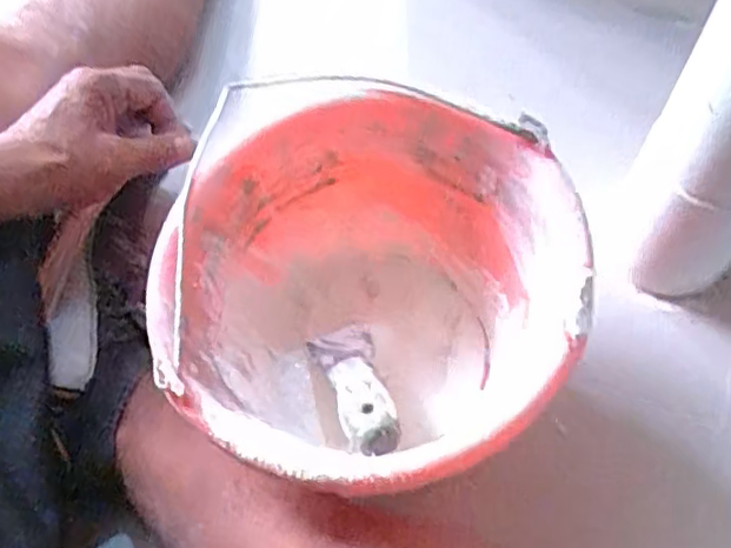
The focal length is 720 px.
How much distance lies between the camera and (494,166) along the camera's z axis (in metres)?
0.462

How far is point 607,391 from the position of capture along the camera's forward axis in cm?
51.1

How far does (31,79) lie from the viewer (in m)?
0.503

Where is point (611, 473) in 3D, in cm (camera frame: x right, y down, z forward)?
(16.8, 13.6, 49.1)

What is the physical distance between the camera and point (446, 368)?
535 mm

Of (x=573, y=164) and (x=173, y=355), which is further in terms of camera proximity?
(x=573, y=164)

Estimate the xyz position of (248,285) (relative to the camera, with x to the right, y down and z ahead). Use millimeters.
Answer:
(-80, 8, 495)

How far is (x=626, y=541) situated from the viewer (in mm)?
473

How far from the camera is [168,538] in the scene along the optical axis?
1.486 ft

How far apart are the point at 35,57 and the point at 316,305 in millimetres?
271

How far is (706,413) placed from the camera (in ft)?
1.665

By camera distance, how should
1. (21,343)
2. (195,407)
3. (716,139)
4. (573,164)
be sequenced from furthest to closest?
(573,164), (21,343), (716,139), (195,407)

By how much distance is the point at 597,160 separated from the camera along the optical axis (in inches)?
30.34

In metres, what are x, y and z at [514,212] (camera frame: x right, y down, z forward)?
(0.095, -0.039, 0.458)

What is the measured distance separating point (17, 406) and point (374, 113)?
0.292 m

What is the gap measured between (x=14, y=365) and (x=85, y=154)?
139mm

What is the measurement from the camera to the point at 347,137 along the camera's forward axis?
47.3cm

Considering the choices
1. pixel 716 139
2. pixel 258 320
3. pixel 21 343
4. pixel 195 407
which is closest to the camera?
pixel 195 407

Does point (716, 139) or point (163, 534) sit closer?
point (716, 139)

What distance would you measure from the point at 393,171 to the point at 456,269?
0.094 metres

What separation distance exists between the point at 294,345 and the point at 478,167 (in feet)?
0.615
